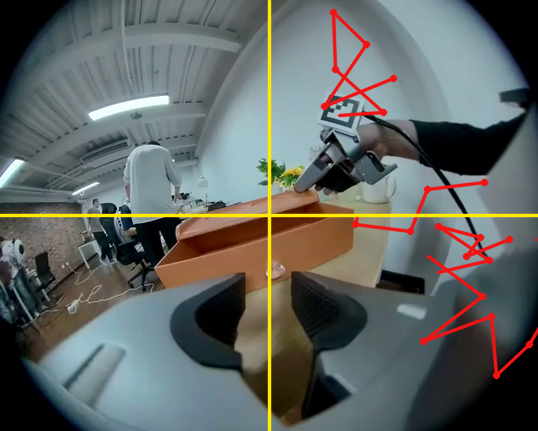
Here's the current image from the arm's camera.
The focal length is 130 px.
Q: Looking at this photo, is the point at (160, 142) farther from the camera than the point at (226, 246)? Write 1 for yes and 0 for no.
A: 1
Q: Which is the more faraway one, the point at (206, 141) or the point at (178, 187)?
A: The point at (206, 141)
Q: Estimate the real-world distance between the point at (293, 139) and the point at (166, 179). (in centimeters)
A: 126.8 centimetres
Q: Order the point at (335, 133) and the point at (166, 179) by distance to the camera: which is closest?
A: The point at (335, 133)
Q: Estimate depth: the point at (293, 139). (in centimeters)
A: 112.0 centimetres
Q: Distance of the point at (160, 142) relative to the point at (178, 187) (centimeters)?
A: 356.1 centimetres
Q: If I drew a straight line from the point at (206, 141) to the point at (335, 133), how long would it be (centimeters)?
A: 386.3 centimetres
